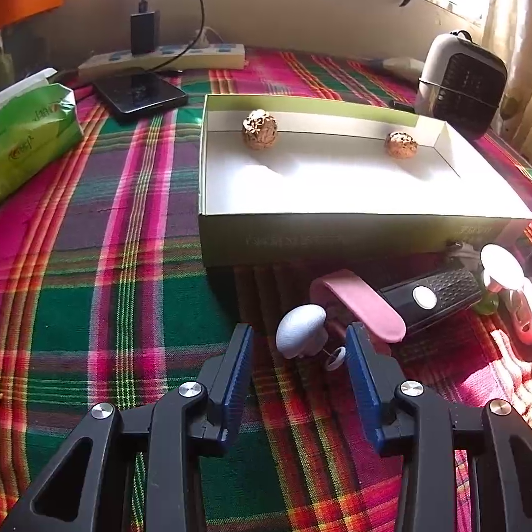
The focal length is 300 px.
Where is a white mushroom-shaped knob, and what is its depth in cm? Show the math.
Pixel: (302, 331)
Edge pixels: (275, 335), (324, 328)
Span in the image = sqrt((324 - 275)**2 + (335 - 328)**2) = 49 px
Physical span ~ 1.9 cm
Depth = focal length * physical span / span in the image = 300 * 1.9 / 49 = 11.6 cm
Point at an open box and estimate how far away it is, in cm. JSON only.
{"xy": [349, 225], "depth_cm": 14.7}
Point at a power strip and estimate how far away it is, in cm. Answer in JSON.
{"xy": [163, 57], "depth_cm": 32.2}
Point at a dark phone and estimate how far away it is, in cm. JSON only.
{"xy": [138, 93], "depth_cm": 25.7}
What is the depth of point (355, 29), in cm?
48.6
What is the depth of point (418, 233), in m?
0.17
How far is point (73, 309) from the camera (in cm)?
11.9
